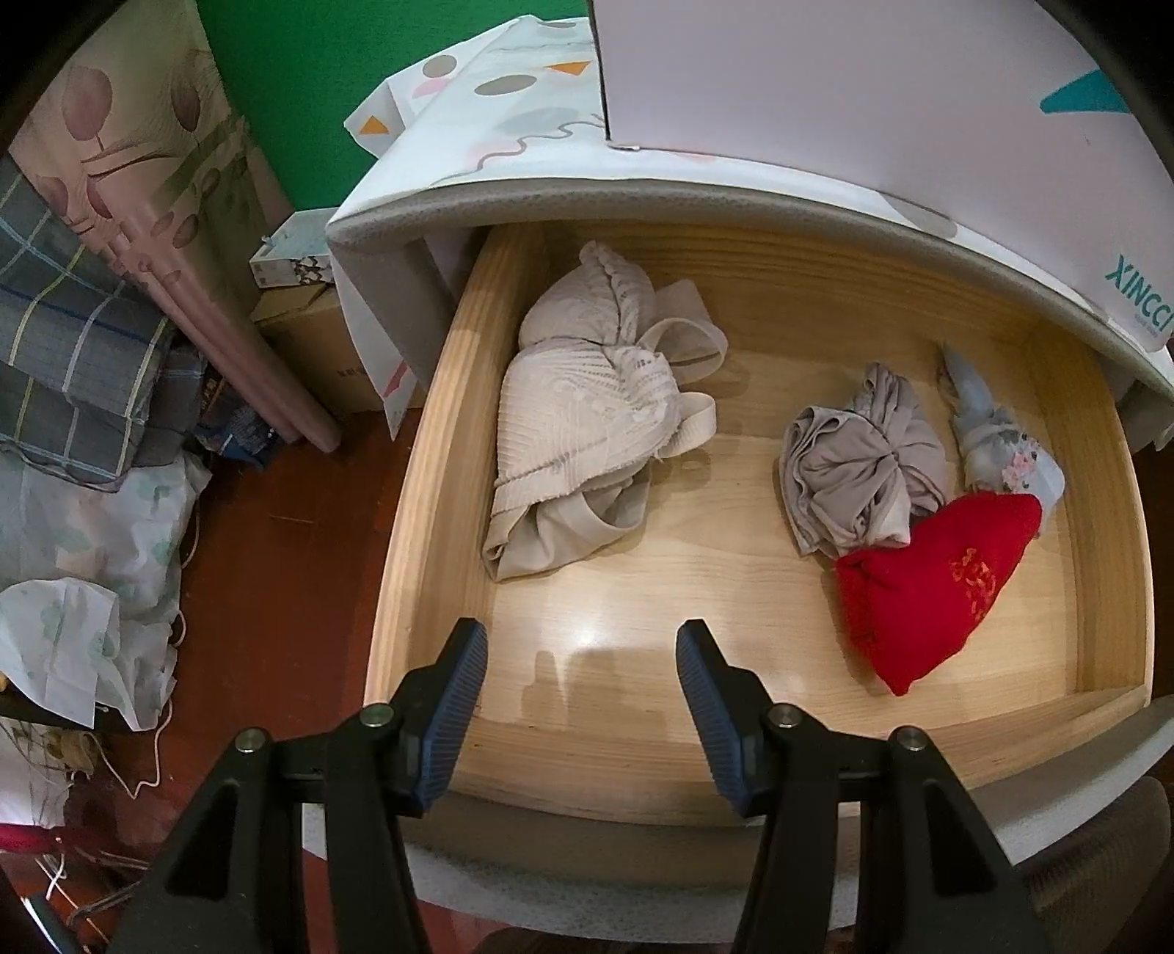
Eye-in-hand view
Q: Before I do anything, I need to know how wide the beige ribbed garment at [593, 402] is. Answer in inches.
A: Approximately 3.5 inches.
Q: Please give distance of the red garment at [915, 601] from the wooden drawer at [580, 723]. Answer in inches.
A: About 6.0 inches.
Q: Between the red garment at [915, 601] and the wooden drawer, what's closest to the camera?
A: Should be the red garment.
